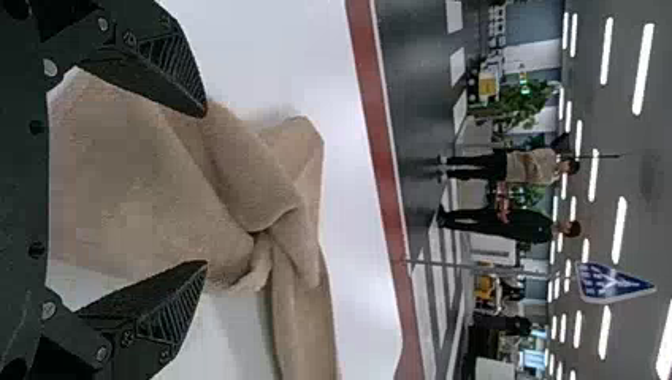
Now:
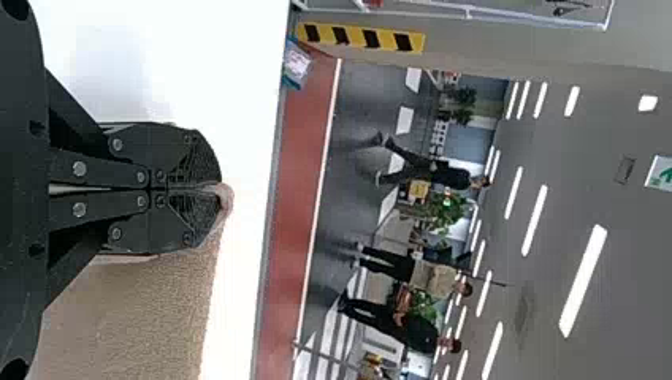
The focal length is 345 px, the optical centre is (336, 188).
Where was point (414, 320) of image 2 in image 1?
[520, 215]
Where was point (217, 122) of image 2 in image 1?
out of view
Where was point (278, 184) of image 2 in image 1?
hidden
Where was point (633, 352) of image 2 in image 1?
out of view
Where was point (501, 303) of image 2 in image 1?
[618, 175]
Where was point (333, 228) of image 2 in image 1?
[411, 149]
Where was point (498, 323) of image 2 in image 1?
[619, 198]
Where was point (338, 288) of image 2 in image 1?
[432, 206]
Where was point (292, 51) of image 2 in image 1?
out of view
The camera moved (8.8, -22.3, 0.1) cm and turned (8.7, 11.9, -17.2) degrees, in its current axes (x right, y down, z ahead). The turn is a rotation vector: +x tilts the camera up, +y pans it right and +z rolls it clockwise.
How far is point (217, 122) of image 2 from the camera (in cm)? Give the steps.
Same point in image 1: out of view, so can't triangulate
Depth ≈ 43.6 cm
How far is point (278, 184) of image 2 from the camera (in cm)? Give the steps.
Same point in image 1: hidden, so can't triangulate
Depth ≈ 244.8 cm
